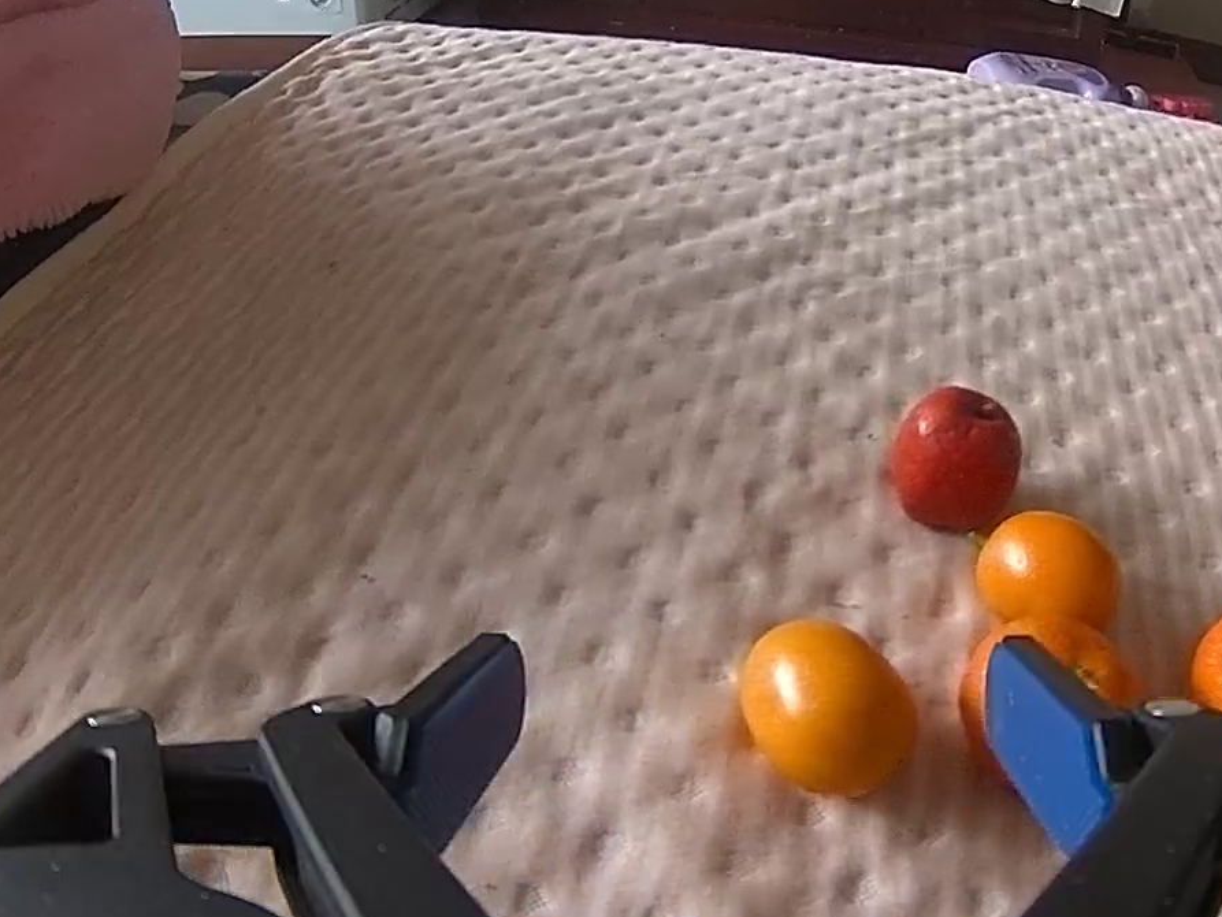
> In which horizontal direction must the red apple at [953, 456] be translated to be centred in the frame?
left
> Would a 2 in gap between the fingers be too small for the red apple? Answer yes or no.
no
